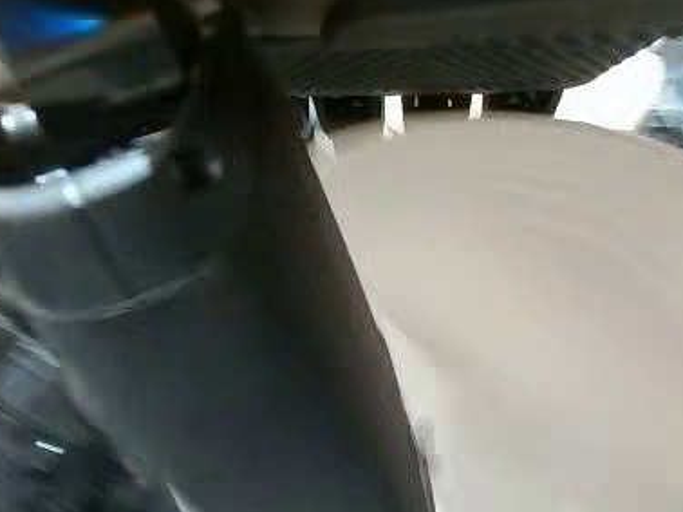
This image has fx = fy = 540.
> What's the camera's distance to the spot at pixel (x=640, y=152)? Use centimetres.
12.6 cm.
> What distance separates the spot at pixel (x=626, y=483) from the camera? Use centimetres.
14.4 cm.
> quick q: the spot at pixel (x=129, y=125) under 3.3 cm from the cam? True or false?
False.
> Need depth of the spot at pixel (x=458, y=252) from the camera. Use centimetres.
14.5 cm.
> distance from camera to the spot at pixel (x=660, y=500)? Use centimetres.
14.0 cm.
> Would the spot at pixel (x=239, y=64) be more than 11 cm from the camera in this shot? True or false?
False.
